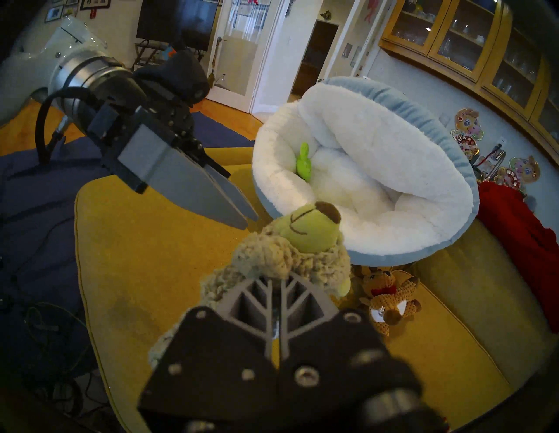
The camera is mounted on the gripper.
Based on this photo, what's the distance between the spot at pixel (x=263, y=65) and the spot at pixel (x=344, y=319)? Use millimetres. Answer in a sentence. The spot at pixel (x=344, y=319) lies at a distance from the spot at pixel (x=263, y=65) of about 3606 mm.
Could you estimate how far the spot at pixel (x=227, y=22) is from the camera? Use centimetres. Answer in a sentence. Relative to the camera, the spot at pixel (x=227, y=22) sits at a depth of 270.4 cm.
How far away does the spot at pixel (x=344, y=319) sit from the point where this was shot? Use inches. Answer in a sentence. The depth of the spot at pixel (x=344, y=319) is 2.7 in.
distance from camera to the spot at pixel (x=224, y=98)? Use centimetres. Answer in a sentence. In this image, the depth of the spot at pixel (x=224, y=98) is roughly 327.4 cm.
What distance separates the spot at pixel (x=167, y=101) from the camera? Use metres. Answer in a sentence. Measured from the camera, the spot at pixel (x=167, y=101) is 0.160 m away.
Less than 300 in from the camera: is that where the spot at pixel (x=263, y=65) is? Yep.
